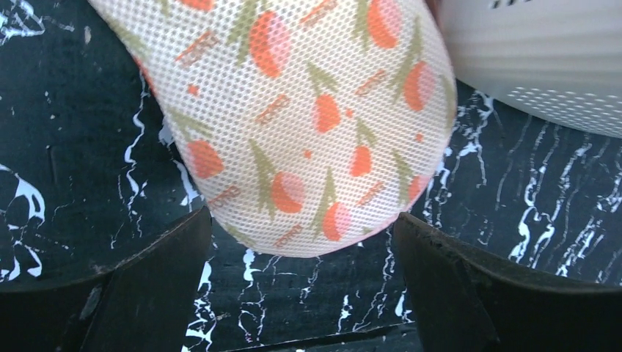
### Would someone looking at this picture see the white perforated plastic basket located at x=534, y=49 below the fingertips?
no

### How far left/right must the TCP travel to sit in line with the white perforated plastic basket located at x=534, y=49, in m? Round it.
right by 0.12

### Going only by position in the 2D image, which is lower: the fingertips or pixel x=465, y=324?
pixel x=465, y=324

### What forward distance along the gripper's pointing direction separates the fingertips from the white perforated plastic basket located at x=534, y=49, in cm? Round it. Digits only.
8

